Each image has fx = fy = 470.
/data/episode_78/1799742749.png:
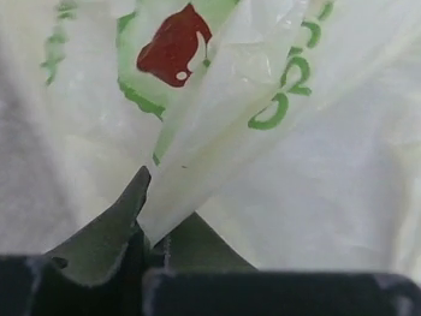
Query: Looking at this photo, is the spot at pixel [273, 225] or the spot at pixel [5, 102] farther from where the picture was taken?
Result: the spot at pixel [273, 225]
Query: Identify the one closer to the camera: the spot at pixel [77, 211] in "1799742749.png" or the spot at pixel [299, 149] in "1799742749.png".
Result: the spot at pixel [77, 211] in "1799742749.png"
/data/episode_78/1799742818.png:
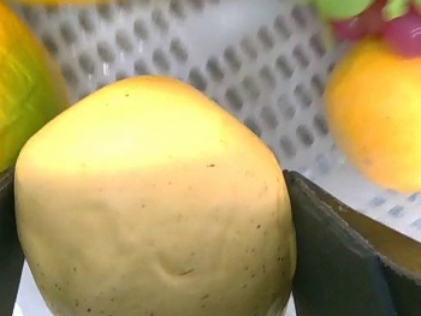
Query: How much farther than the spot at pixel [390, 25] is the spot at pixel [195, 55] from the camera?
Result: approx. 5.5 centimeters
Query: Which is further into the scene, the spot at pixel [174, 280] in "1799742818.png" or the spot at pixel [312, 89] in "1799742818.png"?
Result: the spot at pixel [312, 89] in "1799742818.png"
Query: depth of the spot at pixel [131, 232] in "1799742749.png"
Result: approx. 9.3 centimeters
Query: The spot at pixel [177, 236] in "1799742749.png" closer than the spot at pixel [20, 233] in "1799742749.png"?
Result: yes
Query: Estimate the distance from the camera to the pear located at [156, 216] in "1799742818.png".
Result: approx. 10.5 centimeters
